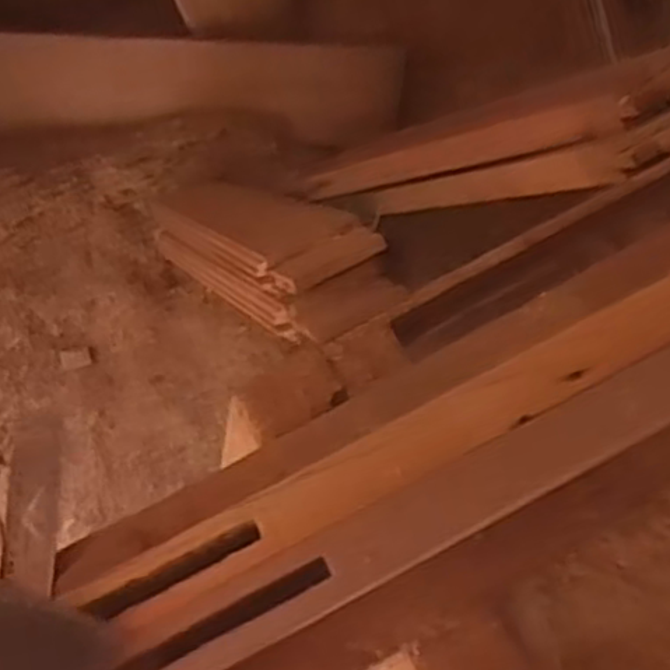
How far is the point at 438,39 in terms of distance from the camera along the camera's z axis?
127.7 centimetres

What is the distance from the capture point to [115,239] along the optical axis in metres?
1.217

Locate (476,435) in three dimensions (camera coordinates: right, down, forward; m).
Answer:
(0.077, 0.055, 0.500)

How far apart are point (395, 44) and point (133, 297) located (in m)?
0.489

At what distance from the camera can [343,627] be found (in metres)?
0.564

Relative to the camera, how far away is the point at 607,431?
51.4cm

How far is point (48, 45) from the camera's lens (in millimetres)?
1151

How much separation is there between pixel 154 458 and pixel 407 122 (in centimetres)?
58.3

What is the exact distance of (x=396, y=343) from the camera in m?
0.665

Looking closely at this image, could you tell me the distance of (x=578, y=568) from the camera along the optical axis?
1296 millimetres

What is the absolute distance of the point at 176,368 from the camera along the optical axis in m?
1.229

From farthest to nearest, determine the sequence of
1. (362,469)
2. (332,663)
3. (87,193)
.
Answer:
(87,193)
(332,663)
(362,469)

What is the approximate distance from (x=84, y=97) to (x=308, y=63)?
11.41 inches

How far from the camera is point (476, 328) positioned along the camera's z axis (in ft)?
2.174

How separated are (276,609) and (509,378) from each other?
18.1 cm

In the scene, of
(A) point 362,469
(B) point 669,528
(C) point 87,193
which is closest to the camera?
(A) point 362,469

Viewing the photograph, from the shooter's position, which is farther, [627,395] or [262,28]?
[262,28]

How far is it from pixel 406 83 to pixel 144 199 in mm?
392

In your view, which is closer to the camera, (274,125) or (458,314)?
(458,314)

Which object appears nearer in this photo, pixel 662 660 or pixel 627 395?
pixel 627 395

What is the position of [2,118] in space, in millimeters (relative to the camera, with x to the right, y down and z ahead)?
(-418, -271, 1167)

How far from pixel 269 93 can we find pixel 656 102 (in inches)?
23.08

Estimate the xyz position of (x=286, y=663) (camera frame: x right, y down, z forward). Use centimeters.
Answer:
(-3.0, 20.1, 55.0)
